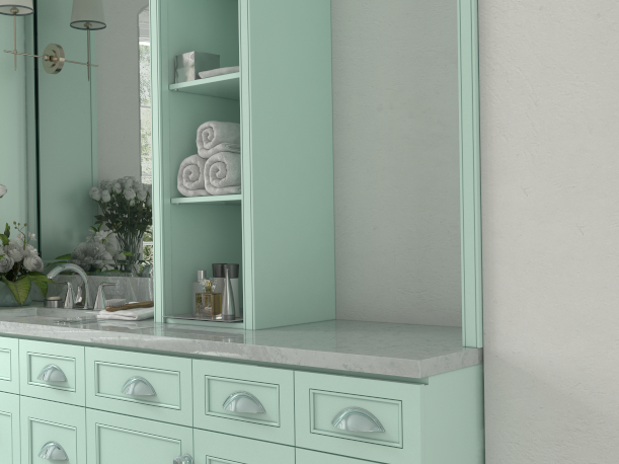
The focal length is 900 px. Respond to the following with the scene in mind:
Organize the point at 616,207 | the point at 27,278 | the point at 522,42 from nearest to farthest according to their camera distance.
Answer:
the point at 616,207 < the point at 522,42 < the point at 27,278

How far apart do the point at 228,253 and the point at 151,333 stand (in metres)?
0.69

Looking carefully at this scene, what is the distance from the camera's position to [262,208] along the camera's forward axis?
9.79 feet

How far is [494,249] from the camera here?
242 cm

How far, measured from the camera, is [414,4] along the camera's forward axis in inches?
121

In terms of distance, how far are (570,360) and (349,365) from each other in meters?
0.56

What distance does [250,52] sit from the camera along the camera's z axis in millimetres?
2949

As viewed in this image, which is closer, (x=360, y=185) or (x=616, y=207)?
(x=616, y=207)

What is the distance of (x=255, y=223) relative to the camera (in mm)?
2956

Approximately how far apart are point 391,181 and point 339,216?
0.25 meters

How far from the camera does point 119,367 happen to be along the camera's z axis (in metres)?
2.96

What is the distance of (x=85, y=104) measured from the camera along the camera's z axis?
4206mm

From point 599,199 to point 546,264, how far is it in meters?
0.21

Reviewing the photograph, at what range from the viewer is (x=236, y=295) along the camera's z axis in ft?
10.5

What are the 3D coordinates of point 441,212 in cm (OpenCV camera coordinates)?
(44, -7, 301)

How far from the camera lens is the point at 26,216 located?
449cm

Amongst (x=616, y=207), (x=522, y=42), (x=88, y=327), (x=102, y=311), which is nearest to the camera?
(x=616, y=207)

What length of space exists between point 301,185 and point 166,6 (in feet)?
2.73

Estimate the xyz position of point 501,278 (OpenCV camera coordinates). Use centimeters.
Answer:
(51, 12, 241)

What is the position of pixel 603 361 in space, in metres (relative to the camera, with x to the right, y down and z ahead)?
(0.72, 0.32, 2.24)

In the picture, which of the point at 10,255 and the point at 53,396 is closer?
the point at 53,396

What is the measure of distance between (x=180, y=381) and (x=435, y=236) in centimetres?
97

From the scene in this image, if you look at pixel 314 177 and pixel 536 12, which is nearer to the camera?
pixel 536 12
